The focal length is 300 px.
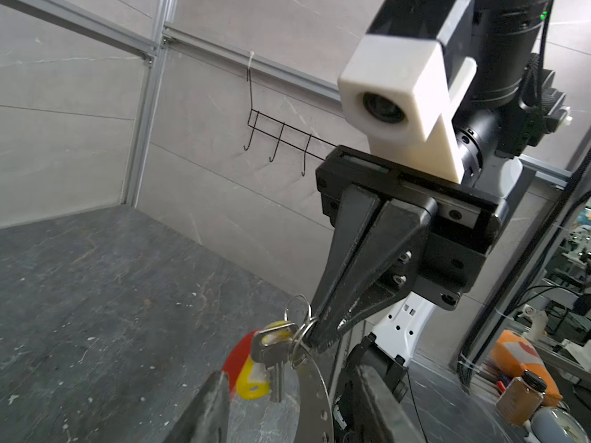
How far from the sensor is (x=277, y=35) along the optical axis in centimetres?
73.1

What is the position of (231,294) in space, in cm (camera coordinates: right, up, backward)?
(-14.8, -15.6, -69.3)

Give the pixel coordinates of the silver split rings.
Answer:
(299, 318)

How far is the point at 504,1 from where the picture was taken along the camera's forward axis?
14.1 cm

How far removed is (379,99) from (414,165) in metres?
0.064

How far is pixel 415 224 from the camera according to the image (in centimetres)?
14.3

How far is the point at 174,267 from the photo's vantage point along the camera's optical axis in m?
0.700

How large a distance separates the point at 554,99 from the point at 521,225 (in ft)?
1.793

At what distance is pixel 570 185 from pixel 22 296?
1001mm

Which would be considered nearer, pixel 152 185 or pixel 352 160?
pixel 352 160

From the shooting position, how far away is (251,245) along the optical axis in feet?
2.833

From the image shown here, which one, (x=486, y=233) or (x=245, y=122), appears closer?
(x=486, y=233)

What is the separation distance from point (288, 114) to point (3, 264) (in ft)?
2.096

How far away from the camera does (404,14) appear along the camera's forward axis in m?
0.104

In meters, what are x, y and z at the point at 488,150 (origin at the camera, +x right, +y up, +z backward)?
(0.121, 0.042, -0.190)

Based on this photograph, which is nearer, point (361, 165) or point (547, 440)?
point (361, 165)

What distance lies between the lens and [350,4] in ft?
2.208

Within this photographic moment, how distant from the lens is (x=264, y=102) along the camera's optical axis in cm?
76.9
